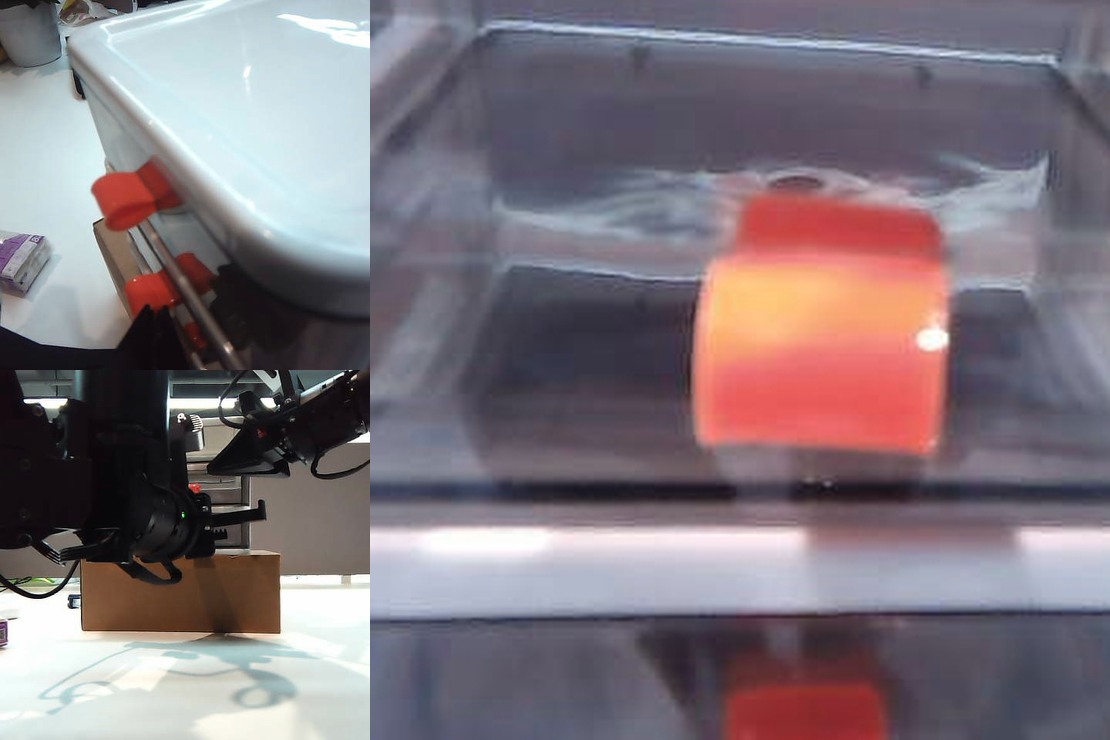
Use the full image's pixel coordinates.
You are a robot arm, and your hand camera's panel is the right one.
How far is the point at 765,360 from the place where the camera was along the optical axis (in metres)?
0.077

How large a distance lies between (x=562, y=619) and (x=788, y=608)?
0.059ft

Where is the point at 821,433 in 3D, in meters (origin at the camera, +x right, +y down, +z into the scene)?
(0.005, 0.004, 0.077)

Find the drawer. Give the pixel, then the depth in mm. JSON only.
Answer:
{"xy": [852, 566], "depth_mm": 93}

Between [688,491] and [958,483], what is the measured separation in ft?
0.072

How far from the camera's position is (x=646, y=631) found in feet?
0.318

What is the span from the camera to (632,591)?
0.307 feet

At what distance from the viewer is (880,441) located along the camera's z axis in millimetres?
77

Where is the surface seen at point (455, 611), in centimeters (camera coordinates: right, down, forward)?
(-2.2, 1.9, 9.4)

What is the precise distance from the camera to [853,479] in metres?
0.093

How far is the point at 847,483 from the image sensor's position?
9.3 cm

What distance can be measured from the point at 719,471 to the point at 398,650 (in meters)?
0.030

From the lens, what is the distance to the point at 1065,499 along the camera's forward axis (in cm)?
9.6

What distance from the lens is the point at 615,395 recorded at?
0.094 m

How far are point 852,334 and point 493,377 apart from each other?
0.105ft
